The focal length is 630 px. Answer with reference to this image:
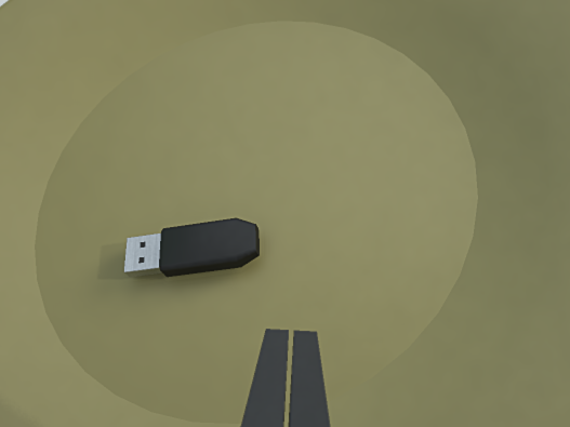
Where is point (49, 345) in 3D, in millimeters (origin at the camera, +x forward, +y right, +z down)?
(195, -72, 40)

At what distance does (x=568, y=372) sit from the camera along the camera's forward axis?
149mm

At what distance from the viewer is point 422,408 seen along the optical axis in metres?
0.16

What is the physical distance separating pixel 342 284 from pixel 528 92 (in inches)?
3.31

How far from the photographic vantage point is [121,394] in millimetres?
184

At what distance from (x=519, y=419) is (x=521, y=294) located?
1.34 inches

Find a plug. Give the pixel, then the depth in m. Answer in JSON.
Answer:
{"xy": [193, 249], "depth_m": 0.193}

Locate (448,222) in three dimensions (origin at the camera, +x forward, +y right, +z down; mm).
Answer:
(187, 49, 3)

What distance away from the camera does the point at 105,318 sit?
0.20m

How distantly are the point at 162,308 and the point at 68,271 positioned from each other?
3.7cm

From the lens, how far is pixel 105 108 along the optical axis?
238 mm

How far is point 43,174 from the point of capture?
22.8 cm

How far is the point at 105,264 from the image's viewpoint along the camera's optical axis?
20.6cm

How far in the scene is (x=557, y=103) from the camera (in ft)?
0.61

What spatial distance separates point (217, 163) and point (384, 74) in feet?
0.22

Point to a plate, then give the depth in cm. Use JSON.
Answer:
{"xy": [370, 171], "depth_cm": 20.1}
